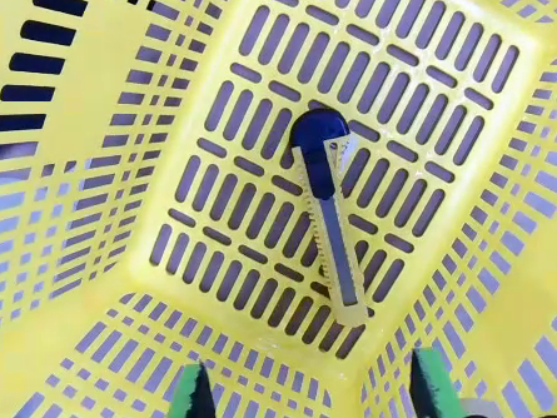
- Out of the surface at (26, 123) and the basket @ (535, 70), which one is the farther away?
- My answer is the basket @ (535, 70).
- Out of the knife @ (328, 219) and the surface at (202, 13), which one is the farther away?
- My answer is the knife @ (328, 219).
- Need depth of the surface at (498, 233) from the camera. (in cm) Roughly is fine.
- It's 22 cm away.
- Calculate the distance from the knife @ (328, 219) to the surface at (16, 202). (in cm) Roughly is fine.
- I get 18 cm.
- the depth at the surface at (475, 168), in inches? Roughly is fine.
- Looks like 11 in.
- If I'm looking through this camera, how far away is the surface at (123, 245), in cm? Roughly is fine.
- 30 cm or so.
